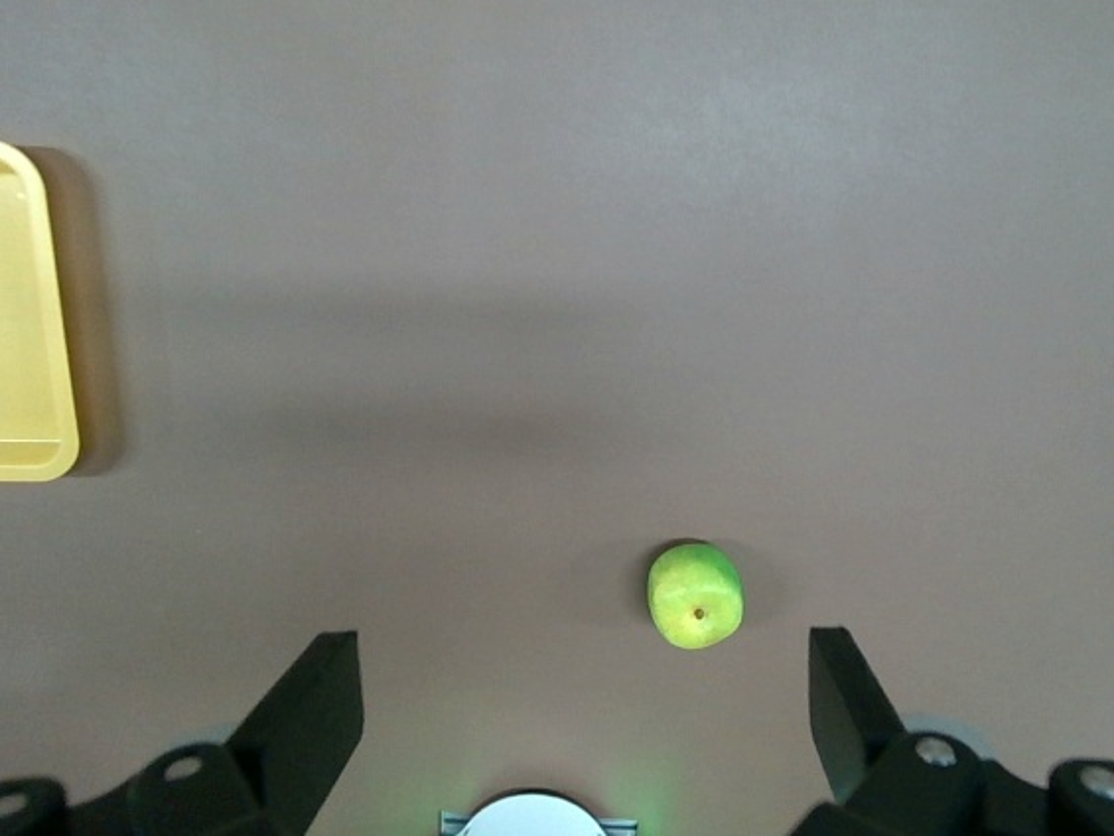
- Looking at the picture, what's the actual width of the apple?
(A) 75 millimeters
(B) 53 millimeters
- (A)
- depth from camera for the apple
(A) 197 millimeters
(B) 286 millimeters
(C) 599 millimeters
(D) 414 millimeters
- (C)
